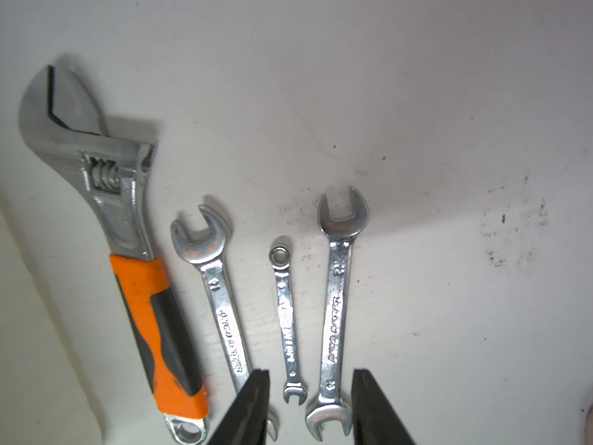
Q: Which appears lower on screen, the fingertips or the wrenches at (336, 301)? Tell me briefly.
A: The fingertips are lower in the shot.
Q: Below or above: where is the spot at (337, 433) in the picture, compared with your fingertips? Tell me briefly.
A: In the picture, the spot at (337, 433) is below the fingertips.
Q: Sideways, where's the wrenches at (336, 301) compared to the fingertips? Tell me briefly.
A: 0.017 meters to the right, roughly.
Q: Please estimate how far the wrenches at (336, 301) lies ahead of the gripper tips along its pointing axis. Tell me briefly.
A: 0.056 meters or so.
